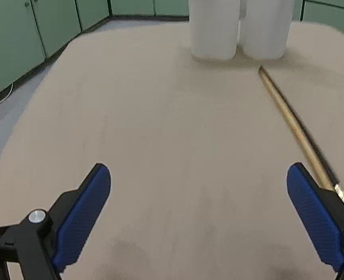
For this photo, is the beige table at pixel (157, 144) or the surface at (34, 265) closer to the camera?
the surface at (34, 265)
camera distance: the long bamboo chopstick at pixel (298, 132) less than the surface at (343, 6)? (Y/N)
Y
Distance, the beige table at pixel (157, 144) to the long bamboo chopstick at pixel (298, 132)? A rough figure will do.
13 cm
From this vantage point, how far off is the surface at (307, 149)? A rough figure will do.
20 cm
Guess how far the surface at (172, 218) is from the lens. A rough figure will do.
17 cm
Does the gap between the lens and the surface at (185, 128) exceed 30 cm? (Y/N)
N
